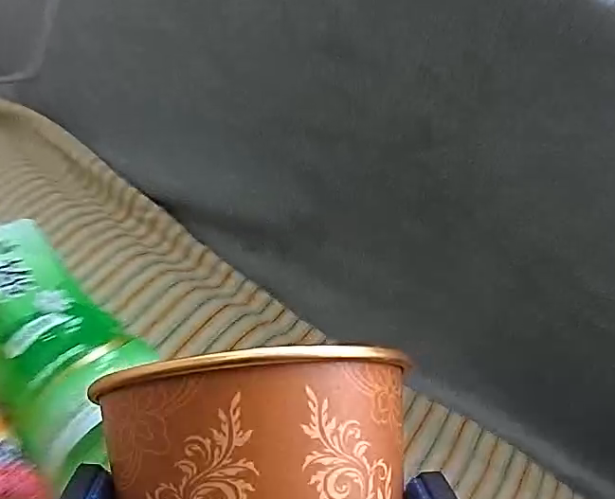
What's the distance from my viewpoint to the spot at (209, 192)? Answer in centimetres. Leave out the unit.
33.0
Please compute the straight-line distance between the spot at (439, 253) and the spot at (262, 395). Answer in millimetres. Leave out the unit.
199
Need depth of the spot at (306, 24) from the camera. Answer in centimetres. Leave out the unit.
24.4
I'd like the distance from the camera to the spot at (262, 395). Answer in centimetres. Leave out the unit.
9.3
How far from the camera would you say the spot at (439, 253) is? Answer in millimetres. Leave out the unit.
277
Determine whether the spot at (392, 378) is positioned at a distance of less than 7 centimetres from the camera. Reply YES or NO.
NO.
